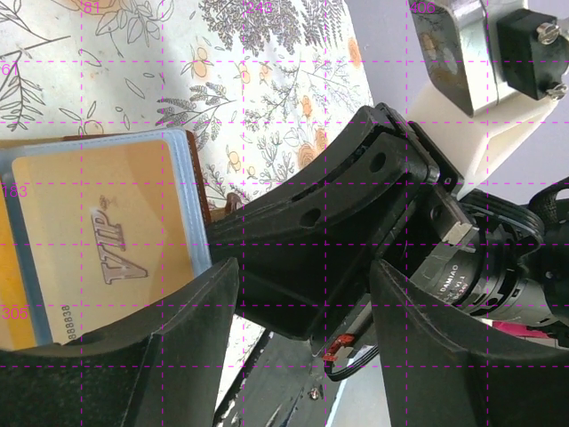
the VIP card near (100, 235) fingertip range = 0.077 m.
